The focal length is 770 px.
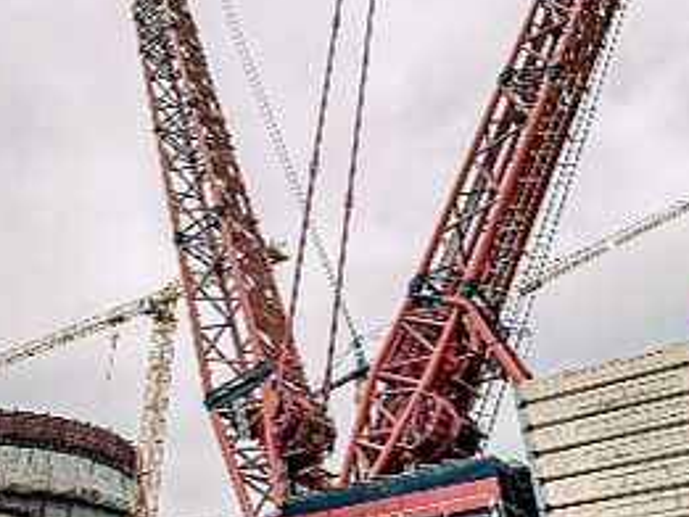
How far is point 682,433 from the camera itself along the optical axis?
1650 centimetres

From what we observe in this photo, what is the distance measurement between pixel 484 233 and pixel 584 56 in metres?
7.02

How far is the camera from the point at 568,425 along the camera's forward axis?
17.7 m

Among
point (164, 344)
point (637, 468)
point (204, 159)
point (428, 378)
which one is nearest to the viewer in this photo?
point (637, 468)

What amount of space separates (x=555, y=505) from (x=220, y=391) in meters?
13.9

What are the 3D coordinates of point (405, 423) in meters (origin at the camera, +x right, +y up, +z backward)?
(1.71, -4.71, -22.32)

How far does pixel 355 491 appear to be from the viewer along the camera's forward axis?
68.9 feet

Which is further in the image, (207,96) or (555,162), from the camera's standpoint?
(207,96)

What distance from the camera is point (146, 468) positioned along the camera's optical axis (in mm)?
48501

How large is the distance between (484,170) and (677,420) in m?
10.3

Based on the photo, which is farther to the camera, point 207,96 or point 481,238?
point 207,96

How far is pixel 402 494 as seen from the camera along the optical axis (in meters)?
20.0

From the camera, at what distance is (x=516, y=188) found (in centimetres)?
2391

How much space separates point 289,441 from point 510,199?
35.8 feet

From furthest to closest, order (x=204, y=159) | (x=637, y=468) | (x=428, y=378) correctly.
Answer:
(x=204, y=159), (x=428, y=378), (x=637, y=468)

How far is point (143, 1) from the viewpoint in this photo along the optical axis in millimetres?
35421

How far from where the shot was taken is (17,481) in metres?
48.1

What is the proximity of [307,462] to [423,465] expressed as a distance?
196 inches

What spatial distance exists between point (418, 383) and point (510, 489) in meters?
4.58

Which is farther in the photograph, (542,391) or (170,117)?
(170,117)

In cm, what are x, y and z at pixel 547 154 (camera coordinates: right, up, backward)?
(644, 335, -2464)

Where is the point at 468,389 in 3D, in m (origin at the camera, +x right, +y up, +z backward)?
(3.72, -3.93, -23.60)

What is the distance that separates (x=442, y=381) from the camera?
23.3m
